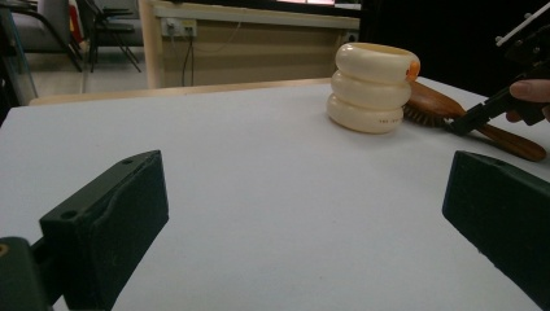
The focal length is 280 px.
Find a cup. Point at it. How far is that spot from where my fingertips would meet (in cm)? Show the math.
Where the fingertips would meet: at (300, 160), depth ≈ 11.2 cm
Cup: at (374, 87), depth ≈ 33.4 cm
Ahead = object depth − fingertip depth = 33.4 − 11.2 = 22.2 cm
Right of the fingertips ≈ 10.8 cm
Down from the fingertips ≈ -8.3 cm
Total distance = √(ahead² + right² + down²) = √(22.2² + 10.8² + (-8.3)²) = 26.0 cm
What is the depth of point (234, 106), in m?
0.406
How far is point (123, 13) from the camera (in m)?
2.940
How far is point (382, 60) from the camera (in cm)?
31.9
